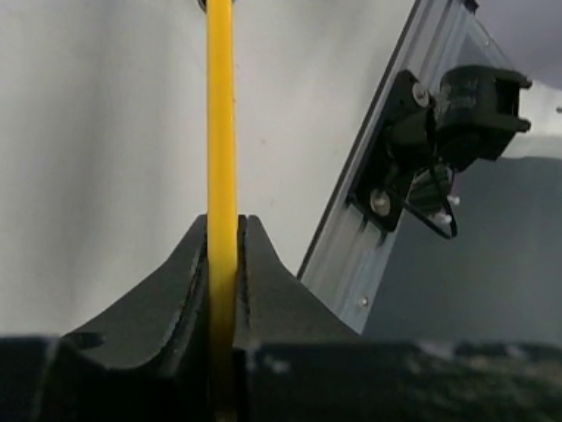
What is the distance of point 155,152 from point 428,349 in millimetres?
450

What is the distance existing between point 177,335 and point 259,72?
1.630ft

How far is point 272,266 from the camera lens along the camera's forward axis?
0.352ft

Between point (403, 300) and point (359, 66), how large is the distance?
0.852 ft

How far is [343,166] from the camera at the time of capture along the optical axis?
0.603 metres

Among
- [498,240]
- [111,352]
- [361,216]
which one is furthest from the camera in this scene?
[498,240]

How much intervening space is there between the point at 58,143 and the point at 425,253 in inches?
16.44

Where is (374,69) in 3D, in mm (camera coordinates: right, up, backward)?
(107, 163, -661)

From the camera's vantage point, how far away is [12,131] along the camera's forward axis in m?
0.398

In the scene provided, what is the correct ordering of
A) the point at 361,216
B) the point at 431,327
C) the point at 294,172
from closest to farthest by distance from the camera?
1. the point at 294,172
2. the point at 361,216
3. the point at 431,327

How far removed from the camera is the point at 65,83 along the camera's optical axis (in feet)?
1.402

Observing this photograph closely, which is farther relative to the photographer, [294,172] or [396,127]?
[396,127]

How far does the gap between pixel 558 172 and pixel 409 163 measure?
39.2 cm

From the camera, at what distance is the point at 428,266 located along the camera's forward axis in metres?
0.658

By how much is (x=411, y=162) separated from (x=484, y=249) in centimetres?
19.0

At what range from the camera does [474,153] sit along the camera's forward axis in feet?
1.797

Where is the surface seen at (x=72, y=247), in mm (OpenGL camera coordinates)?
(-150, -26, -414)

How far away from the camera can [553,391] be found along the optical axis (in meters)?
0.034

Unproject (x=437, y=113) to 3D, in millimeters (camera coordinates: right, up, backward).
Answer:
(151, 94, -559)

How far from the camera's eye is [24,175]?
0.399 m

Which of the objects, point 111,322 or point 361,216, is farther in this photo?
point 361,216

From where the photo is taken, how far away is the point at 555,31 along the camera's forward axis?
31.47 inches

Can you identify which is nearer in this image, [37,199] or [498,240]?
[37,199]
